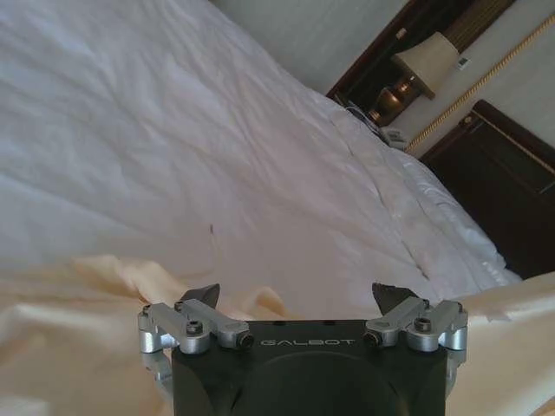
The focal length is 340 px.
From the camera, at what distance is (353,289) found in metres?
0.577

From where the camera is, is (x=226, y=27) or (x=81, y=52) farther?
(x=226, y=27)

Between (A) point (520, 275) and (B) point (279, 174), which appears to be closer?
(B) point (279, 174)

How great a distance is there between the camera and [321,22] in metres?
3.385

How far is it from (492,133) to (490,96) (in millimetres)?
349

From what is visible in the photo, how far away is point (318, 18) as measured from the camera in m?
3.364

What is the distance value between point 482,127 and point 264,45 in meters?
2.252

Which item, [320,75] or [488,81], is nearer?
[488,81]

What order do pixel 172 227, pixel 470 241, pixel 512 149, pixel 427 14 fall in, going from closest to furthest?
pixel 172 227
pixel 470 241
pixel 512 149
pixel 427 14

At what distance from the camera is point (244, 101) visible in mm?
842

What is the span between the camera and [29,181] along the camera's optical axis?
298 mm

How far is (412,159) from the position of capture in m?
2.029

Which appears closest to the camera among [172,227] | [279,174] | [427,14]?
[172,227]

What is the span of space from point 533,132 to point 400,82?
3.252ft

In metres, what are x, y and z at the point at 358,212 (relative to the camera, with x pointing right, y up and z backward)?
(0.197, -0.001, -0.853)

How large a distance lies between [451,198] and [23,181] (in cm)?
199.8

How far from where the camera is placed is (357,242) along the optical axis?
28.53 inches

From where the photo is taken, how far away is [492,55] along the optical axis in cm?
235.6

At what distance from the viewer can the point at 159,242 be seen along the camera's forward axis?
1.170ft

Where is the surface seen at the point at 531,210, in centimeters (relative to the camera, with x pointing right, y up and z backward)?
(129.0, 1.2, -173.7)

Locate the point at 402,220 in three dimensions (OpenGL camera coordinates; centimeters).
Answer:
(36.9, -2.4, -102.1)

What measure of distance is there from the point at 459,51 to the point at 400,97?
0.591 meters

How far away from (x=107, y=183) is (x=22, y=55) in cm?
20.3
